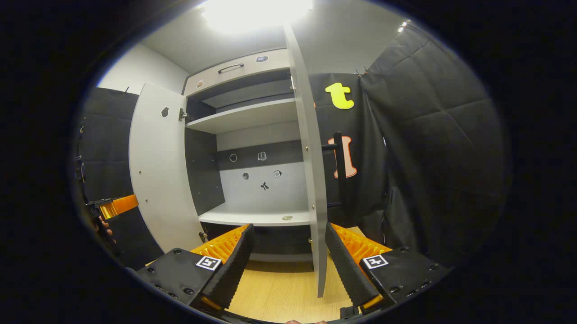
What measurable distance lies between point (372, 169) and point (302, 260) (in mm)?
781

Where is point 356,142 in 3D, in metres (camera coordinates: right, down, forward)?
(0.457, -0.176, 0.913)

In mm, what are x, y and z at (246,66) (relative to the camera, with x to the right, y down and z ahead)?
(-168, -437, 422)

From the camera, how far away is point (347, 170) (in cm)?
90.5

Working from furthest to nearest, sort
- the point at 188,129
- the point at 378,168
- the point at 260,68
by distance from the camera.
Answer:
the point at 378,168 → the point at 188,129 → the point at 260,68

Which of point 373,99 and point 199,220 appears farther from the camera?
point 373,99

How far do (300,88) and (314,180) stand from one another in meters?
0.143

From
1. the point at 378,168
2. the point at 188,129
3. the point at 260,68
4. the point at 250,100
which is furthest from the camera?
the point at 378,168

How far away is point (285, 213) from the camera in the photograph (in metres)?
0.583

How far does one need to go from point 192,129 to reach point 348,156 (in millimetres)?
922

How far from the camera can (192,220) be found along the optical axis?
1.679 ft

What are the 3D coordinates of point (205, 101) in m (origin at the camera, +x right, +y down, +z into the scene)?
(-0.423, -0.363, 0.577)

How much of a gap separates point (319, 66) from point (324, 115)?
60.6cm

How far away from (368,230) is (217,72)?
139.9 cm

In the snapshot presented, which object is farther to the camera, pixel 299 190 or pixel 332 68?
pixel 332 68

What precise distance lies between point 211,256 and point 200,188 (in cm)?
63.4

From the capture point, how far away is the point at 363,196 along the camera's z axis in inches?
35.45

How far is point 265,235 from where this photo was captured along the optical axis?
2.097ft

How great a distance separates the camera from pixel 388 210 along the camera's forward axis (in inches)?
31.43

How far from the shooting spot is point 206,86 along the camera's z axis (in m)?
0.445

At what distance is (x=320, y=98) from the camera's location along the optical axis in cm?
94.3

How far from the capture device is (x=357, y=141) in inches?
35.97

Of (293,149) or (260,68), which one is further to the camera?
(293,149)
